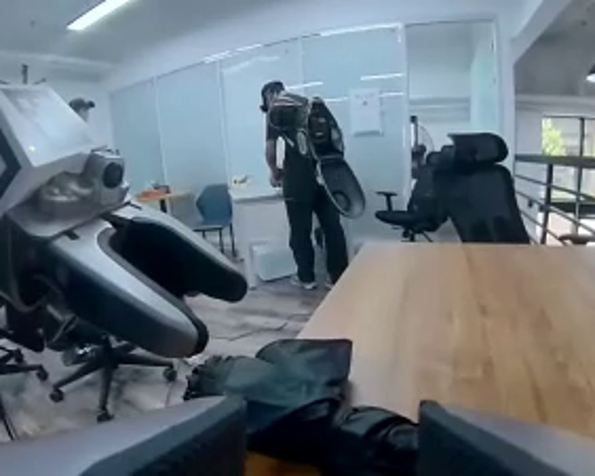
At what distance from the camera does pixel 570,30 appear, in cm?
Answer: 337.2 cm
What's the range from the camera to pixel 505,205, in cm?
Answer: 134.4 cm
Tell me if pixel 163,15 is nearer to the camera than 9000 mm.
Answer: Yes
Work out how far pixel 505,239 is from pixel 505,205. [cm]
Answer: 17.9 cm
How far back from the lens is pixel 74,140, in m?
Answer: 0.177 m
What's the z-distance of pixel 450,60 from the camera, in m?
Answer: 2.905 m
